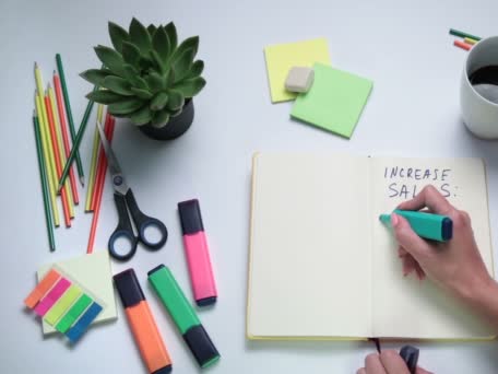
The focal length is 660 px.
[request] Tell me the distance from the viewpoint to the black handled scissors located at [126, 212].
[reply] 30.8 in.
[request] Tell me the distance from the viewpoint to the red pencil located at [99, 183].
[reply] 31.4 in.
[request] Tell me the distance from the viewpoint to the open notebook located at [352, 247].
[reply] 30.5 in.
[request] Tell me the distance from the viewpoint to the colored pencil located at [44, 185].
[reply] 31.4 in.
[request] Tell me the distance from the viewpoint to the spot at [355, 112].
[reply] 32.8 in.
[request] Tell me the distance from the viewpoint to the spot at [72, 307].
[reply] 29.4 in.
